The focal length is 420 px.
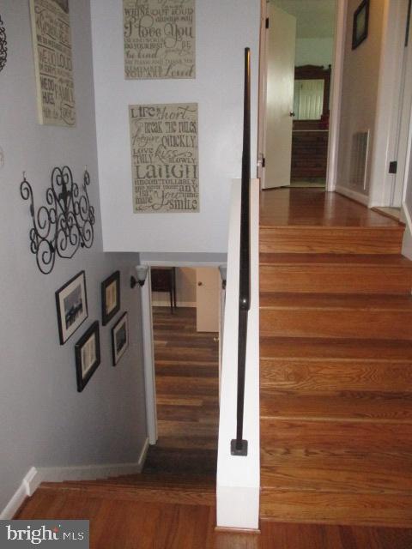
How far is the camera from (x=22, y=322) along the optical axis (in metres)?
1.90

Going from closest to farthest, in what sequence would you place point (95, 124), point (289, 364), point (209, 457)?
point (289, 364) → point (95, 124) → point (209, 457)

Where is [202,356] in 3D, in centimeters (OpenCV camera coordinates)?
(-7, 140, 721)

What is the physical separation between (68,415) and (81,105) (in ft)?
6.32

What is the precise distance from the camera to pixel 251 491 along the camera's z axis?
1.43 metres

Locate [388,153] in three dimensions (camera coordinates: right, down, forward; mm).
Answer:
(1312, -873, 3043)

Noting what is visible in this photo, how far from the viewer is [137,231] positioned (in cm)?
321

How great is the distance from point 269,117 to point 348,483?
3.81 metres

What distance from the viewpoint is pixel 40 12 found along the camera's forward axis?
2.04 meters

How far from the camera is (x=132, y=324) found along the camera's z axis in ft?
13.4

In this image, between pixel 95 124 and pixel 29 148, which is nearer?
pixel 29 148

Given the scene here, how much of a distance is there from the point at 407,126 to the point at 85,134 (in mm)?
2180

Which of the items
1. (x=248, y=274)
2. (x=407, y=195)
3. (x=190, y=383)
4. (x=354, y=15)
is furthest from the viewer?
(x=190, y=383)

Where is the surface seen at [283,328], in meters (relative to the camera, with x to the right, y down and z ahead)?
(0.39, 0.27, 2.13)

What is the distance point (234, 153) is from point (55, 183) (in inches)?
52.9

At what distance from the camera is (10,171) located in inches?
71.2

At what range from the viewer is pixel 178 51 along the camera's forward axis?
2.89 m

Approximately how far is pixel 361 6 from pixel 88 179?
2.74m

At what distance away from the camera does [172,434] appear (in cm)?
517

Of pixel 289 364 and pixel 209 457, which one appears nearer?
pixel 289 364

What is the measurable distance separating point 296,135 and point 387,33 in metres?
3.85

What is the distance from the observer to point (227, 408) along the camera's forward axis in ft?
5.14

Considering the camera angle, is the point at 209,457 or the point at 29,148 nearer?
the point at 29,148
